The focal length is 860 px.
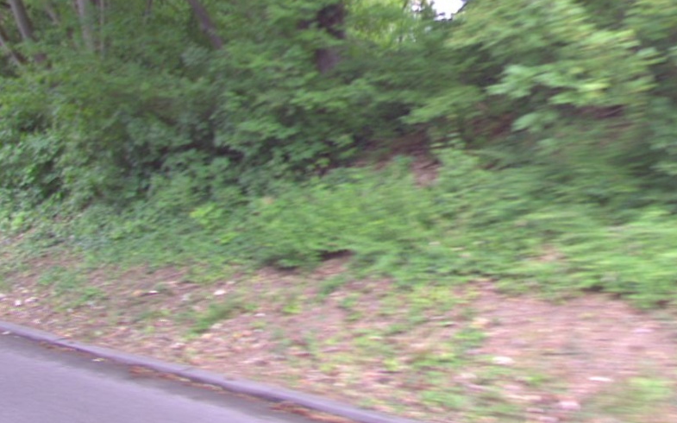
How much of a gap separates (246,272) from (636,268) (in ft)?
12.6

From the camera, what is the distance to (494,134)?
886cm

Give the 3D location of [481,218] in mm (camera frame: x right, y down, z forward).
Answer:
(1176, 58, 6951)

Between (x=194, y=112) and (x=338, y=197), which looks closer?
(x=338, y=197)

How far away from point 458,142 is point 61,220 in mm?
6790

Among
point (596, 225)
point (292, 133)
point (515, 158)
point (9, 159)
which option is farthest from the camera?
point (9, 159)

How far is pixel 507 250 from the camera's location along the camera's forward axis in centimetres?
632

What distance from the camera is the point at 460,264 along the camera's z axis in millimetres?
6533

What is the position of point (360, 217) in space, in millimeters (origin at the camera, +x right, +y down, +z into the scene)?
(205, 48, 7592)

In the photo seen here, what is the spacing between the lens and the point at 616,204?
618 centimetres

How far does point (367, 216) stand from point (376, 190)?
31.2 inches

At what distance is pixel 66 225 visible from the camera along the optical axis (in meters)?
12.8

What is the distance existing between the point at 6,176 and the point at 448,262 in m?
10.1

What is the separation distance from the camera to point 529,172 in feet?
24.1

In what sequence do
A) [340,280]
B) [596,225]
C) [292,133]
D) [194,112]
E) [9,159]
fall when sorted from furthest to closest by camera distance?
[9,159]
[194,112]
[292,133]
[340,280]
[596,225]

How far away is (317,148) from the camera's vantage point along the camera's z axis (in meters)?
9.32

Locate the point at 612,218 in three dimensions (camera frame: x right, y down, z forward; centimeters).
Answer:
(199, 6, 612)

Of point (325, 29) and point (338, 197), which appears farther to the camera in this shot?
point (325, 29)

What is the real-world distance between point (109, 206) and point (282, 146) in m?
3.54

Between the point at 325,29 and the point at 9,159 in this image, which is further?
the point at 9,159

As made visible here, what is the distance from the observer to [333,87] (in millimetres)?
9722

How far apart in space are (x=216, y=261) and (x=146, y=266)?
114 cm

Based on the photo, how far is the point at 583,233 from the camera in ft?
20.0
